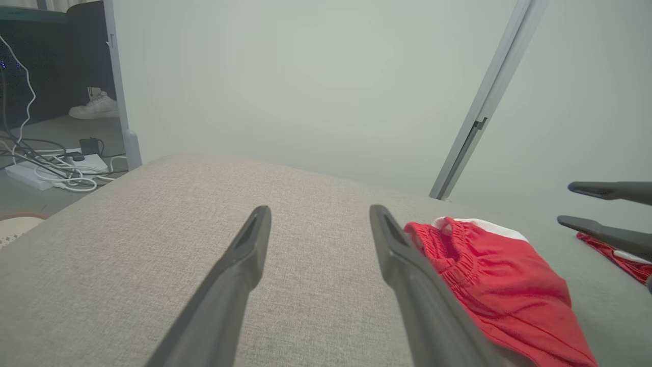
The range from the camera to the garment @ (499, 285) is 21.1 centimeters.
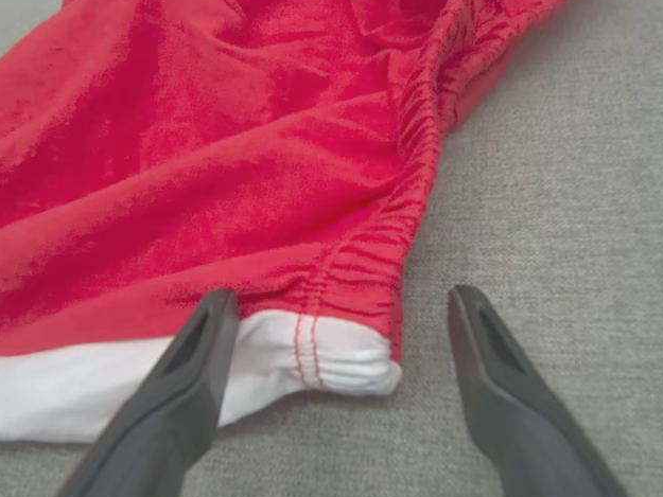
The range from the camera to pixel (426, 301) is 11.9 centimeters.
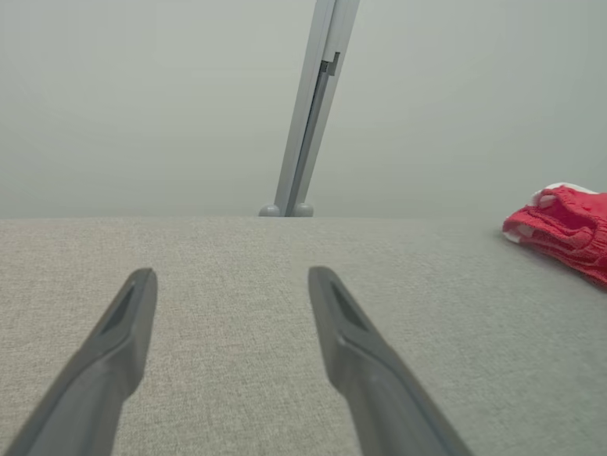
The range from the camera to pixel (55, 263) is 24.7 centimeters.
